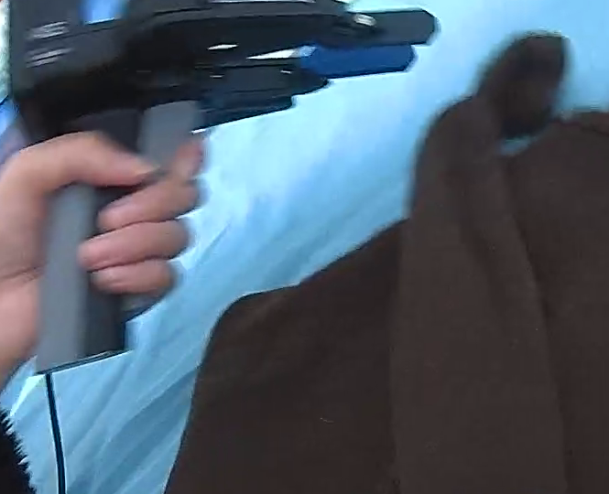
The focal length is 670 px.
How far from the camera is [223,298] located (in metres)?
0.38

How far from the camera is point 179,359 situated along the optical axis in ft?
1.17

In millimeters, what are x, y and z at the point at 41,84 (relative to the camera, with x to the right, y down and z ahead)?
(-96, -60, 230)

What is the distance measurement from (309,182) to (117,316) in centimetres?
20.0

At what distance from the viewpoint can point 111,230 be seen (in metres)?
0.24

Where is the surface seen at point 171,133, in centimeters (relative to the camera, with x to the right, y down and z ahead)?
(-5.2, -4.5, 26.1)

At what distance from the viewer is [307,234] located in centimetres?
37.2

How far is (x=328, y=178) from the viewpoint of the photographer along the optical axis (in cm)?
40.6

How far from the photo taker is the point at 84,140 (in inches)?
9.51

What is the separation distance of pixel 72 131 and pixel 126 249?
0.05m

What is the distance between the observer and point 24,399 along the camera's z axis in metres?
0.45

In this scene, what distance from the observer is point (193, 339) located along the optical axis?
14.26 inches

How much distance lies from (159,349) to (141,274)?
0.14 meters

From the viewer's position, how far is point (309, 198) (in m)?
0.40

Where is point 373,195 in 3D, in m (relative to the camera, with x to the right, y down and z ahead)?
(0.036, -0.027, 0.361)
